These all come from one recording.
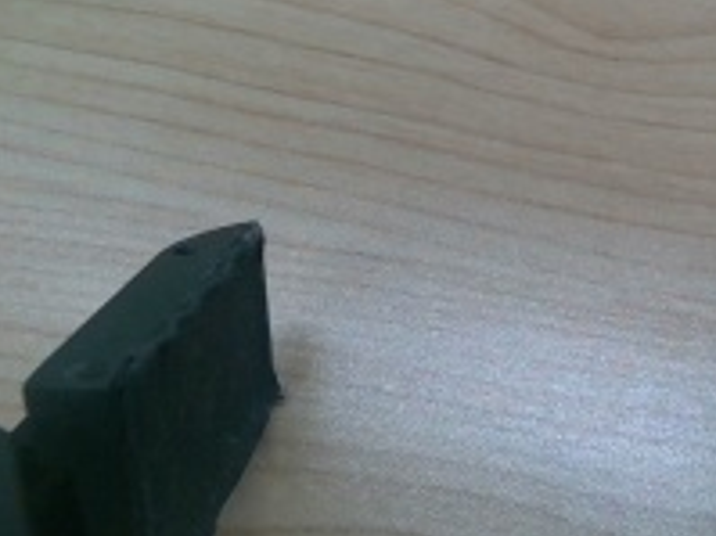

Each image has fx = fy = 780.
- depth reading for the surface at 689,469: 9 cm
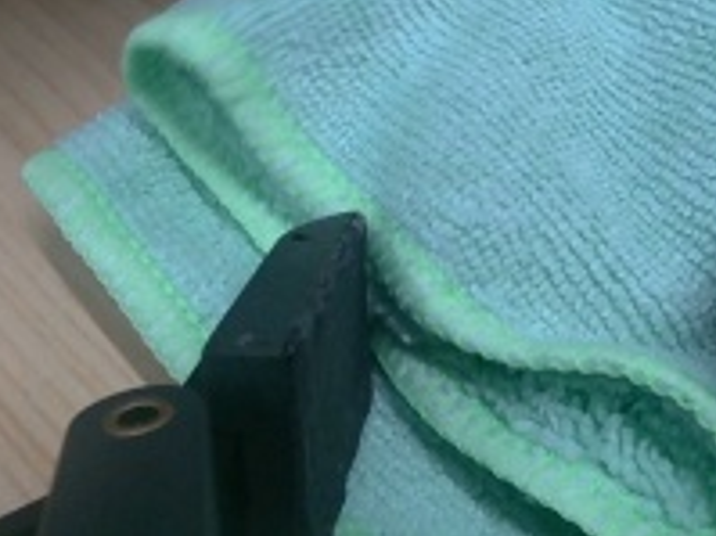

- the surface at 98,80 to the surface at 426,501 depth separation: 7 cm
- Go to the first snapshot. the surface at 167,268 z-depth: 8 cm
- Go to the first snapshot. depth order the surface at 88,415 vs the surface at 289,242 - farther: the surface at 289,242
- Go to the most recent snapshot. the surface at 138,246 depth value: 10 cm
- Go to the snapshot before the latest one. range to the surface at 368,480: 10 cm
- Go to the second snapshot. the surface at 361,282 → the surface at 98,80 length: 9 cm
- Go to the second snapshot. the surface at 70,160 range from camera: 11 cm
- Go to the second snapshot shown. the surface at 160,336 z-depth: 10 cm
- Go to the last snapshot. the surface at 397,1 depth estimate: 11 cm
